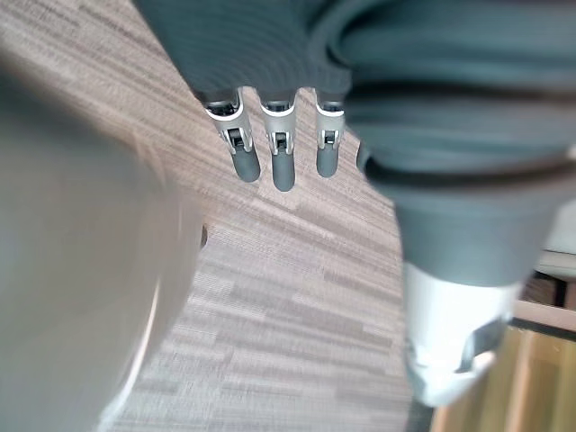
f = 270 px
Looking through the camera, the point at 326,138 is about 0.162 meters away.
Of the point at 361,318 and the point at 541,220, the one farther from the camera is the point at 361,318.
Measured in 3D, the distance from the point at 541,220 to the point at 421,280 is 0.027 meters.
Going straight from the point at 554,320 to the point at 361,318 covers 0.468 meters.
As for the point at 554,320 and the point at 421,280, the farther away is the point at 554,320.
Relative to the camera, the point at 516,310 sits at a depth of 0.785 meters.
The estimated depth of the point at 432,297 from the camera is 0.067 meters.
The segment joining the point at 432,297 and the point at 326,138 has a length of 0.119 meters.
